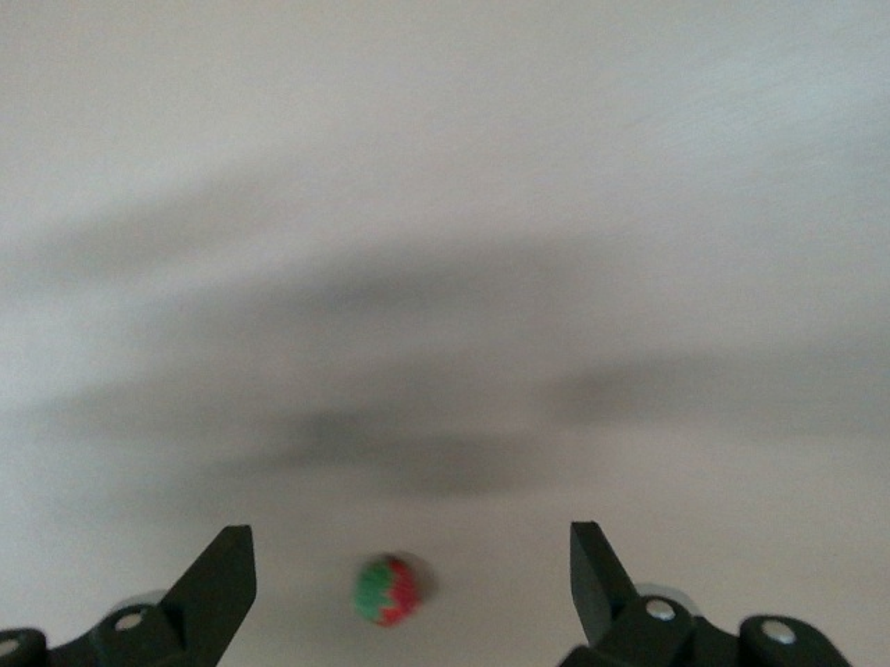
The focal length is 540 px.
(1) The berry at pixel (388, 589) on the left side of the tool?
Solution: yes
(2) Quick check: fingertips to the berry at pixel (388, 589), along the approach axis, how far?
Solution: Around 10.1 centimetres to go.
